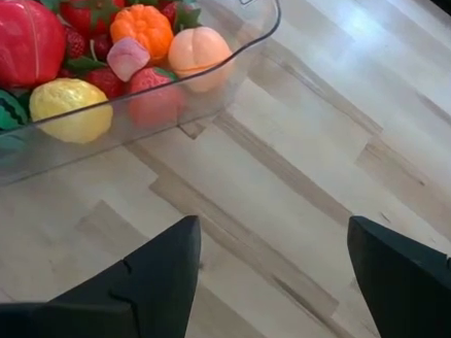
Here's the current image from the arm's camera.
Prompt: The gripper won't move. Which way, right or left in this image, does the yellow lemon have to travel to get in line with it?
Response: right

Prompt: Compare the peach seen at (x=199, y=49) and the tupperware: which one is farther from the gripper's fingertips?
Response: the tupperware

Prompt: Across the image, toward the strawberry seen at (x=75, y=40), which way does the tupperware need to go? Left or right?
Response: left

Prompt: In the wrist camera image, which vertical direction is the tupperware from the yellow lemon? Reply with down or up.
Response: up

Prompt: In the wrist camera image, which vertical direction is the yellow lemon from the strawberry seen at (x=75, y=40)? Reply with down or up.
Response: down

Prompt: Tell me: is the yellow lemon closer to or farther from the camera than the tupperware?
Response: closer

